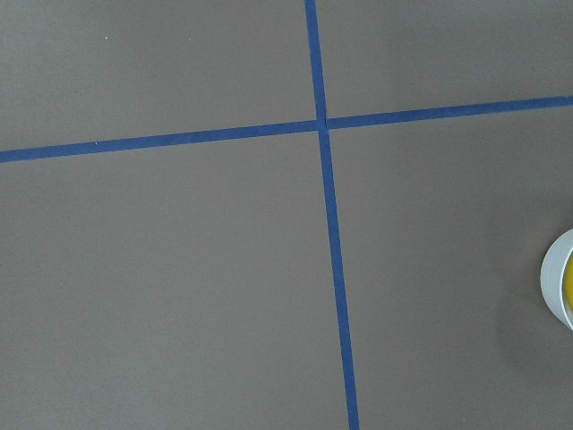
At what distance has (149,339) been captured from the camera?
355 mm

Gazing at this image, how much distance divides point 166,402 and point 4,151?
0.255 m

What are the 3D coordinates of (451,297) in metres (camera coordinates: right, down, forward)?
(0.145, 0.071, 0.364)

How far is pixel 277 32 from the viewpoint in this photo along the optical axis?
0.360m

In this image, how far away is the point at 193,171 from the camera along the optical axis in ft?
1.165

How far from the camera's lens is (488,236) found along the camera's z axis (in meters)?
0.366

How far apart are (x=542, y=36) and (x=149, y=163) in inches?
14.36

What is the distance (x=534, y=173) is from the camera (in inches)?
14.48

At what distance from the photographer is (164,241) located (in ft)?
1.163

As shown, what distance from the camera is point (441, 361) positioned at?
0.363m

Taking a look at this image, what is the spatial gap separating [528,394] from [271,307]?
24.1cm

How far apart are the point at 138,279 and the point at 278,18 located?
25.6 cm

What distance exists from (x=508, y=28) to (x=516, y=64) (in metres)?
0.033

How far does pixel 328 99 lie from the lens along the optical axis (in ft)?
1.183

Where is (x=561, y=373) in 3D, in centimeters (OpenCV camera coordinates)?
(24.5, 13.9, 36.8)

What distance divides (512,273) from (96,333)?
0.365 meters

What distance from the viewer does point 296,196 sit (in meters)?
0.357

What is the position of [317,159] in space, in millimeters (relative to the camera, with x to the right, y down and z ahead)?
(27, -50, 359)
